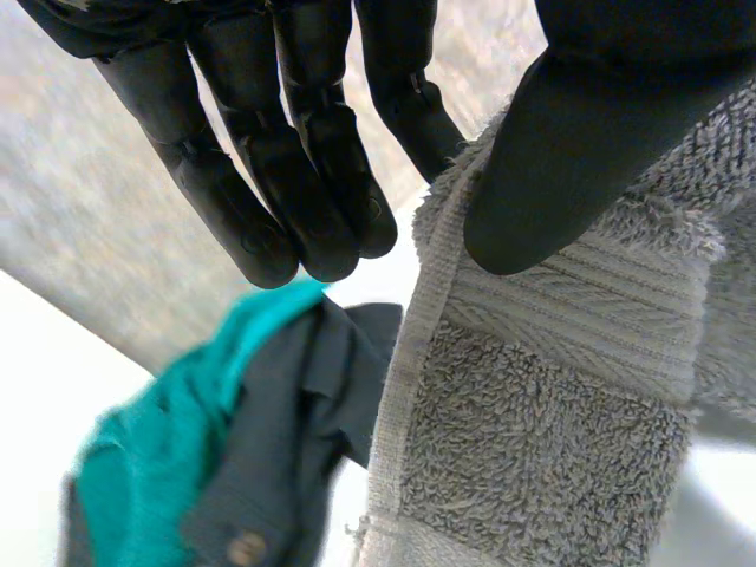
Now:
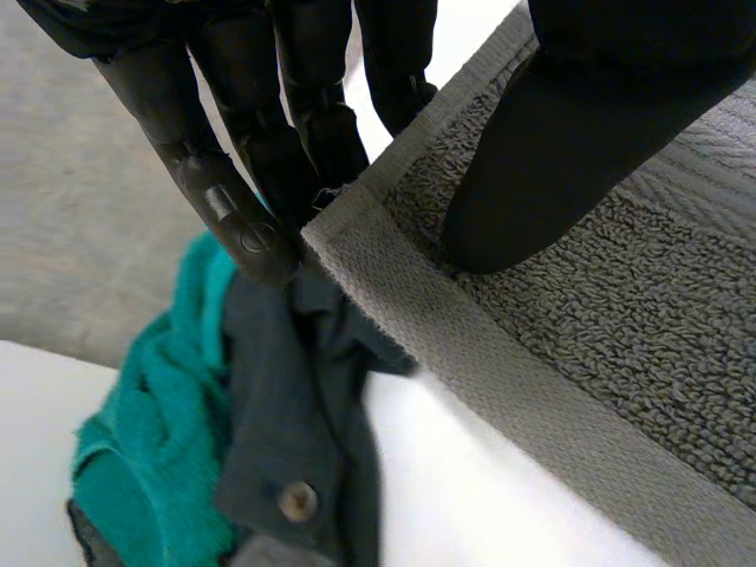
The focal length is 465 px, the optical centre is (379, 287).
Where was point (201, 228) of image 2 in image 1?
hidden
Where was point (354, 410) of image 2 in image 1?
[320, 489]
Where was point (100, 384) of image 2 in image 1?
[133, 378]
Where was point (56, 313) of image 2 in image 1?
[119, 310]
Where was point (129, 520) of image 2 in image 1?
[111, 512]
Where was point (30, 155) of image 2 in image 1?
[148, 182]
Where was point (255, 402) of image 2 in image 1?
[243, 453]
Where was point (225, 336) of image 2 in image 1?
[241, 386]
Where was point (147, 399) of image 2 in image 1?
[161, 416]
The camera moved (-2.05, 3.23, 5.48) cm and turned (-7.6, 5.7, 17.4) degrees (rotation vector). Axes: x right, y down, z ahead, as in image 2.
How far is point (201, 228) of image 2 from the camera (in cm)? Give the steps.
Same point in image 1: hidden, so can't triangulate
Depth ≈ 56.2 cm
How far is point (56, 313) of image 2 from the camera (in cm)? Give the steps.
Same point in image 1: (119, 310)
Lens distortion: small
Corrected for the turn = (119, 310) rotated by (7.6, -5.7, -17.4) degrees = (69, 337)
Shift in y = 337 - 313 = 24 px
Pixels from centre = 337 - 287 = 50 px
Depth = (focal length * move down - pixels from centre * move ahead) / shift = (465 * 3.23 - 50 * 5.48) / 24 = (1501.95 - 274) / 24 = 1227.95 / 24 = 51.2 cm
